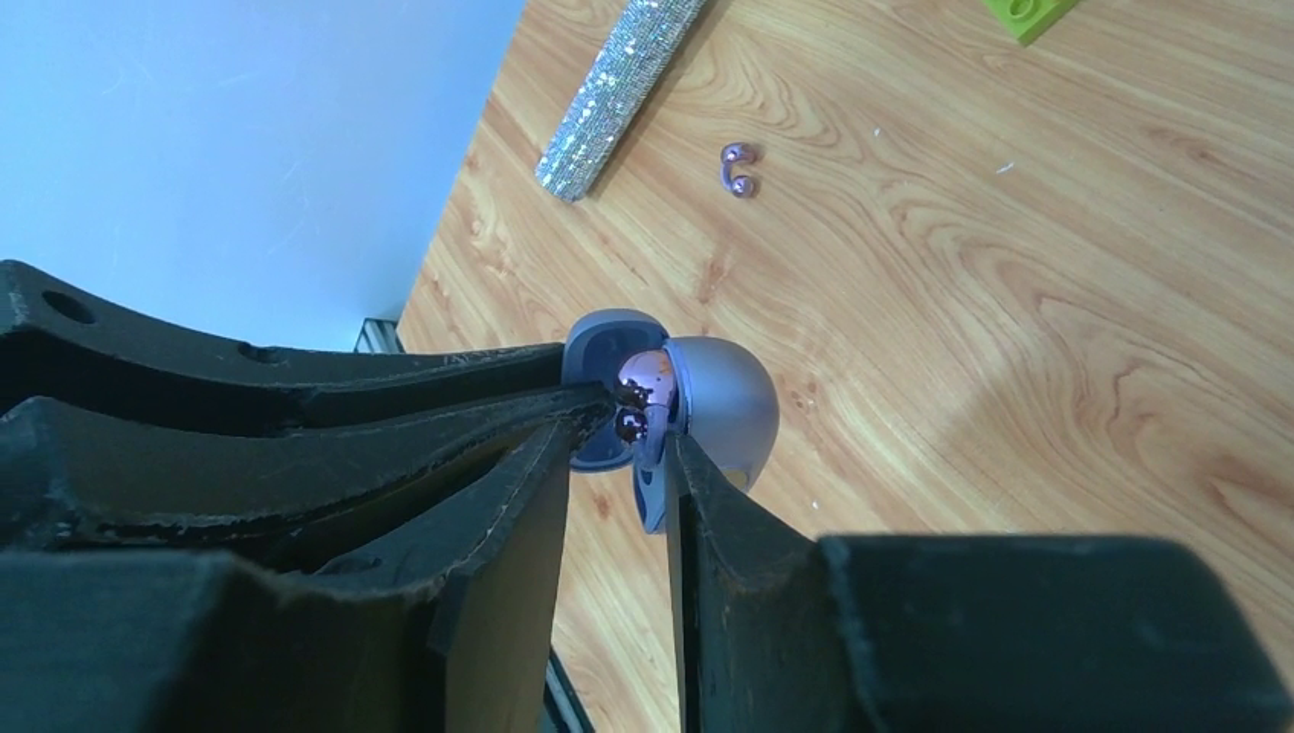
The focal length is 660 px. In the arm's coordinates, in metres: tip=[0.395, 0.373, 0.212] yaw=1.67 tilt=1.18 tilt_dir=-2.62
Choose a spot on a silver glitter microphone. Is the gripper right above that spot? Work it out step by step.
Silver glitter microphone: at (649, 31)
Going straight down, the gripper lands at: (614, 441)
Gap right in the image ~ -0.138 m (as if seen from straight overhead; perspective puts the point's pixel right of the landing spot)
Gap up in the image ~ 0.242 m
Image right, in the arm's axes = (cos(yaw), sin(yaw)) = (cos(1.67), sin(1.67)) = (-0.099, 0.995)
Image up, in the arm's axes = (-sin(yaw), cos(yaw)) = (-0.995, -0.099)
Move = gap right * image right + gap up * image up = -0.138 * (-0.099, 0.995) + 0.242 * (-0.995, -0.099) = (-0.227, -0.161) m
Goal = tip + move = (0.395, 0.373) + (-0.227, -0.161) = (0.168, 0.212) m
Length of the move = sqrt((-0.227)**2 + (-0.161)**2) = 0.278 m
Lined up (within 0.02 m)? 0.278 >= 0.02, so no
